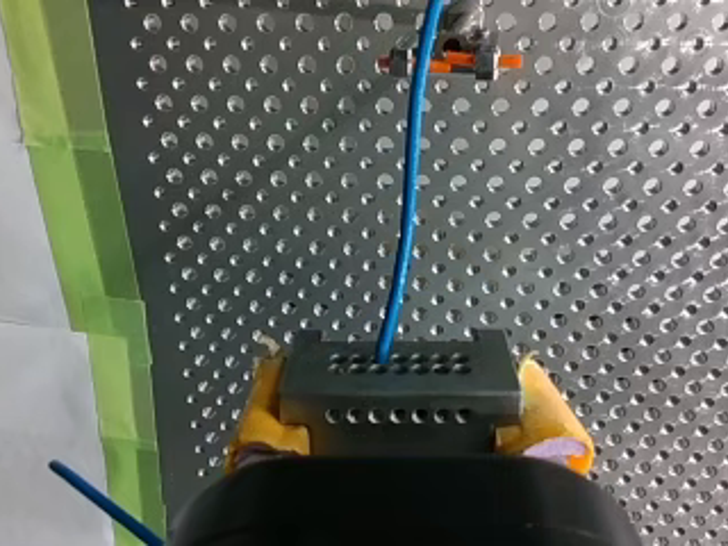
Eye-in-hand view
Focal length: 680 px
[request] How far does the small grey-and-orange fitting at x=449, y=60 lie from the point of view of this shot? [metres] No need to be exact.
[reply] roughly 0.19 m
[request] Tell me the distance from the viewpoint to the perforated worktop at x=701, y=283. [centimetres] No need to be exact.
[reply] roughly 37 cm
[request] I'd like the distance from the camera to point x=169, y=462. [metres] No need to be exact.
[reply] roughly 0.48 m
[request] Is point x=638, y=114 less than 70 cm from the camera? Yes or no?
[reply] yes
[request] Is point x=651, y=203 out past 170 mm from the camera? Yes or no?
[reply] yes
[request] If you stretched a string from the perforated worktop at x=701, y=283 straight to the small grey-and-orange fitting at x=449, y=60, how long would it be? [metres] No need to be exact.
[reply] roughly 0.25 m
